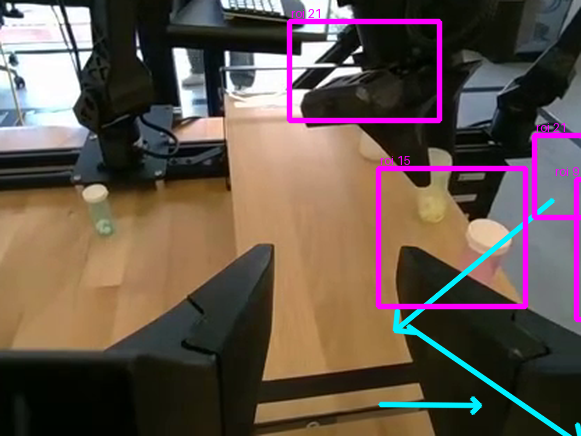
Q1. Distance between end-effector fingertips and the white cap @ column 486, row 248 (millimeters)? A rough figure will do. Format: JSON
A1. {"result_mm": 197}

